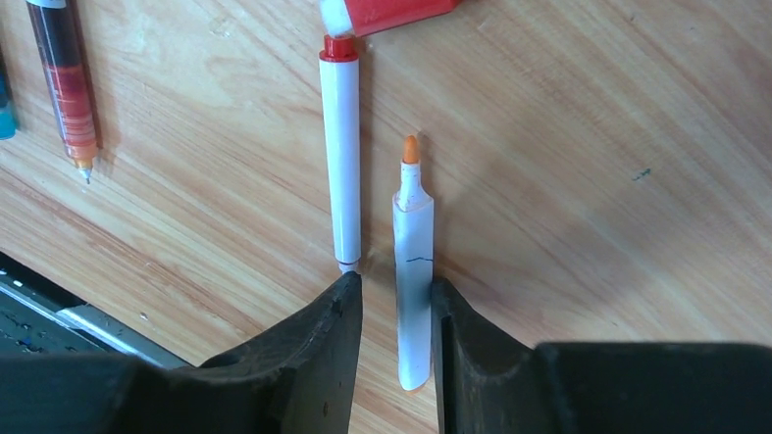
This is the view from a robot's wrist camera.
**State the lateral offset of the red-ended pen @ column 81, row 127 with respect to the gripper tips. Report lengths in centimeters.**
Probably 10.7 centimeters to the left.

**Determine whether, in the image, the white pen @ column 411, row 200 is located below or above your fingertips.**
The white pen @ column 411, row 200 appears above the fingertips in the image.

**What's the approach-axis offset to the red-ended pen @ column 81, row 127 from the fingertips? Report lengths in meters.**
Roughly 0.036 meters ahead of the tips.

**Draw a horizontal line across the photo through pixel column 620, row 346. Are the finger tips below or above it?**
In the photo, the finger tips are above pixel column 620, row 346.

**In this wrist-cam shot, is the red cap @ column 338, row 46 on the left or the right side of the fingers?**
Left, as far as I can tell.

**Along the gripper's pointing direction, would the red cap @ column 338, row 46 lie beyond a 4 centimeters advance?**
no

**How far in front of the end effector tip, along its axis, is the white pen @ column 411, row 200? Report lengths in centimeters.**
About 0.6 centimeters, forward only.

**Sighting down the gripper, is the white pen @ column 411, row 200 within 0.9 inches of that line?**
no

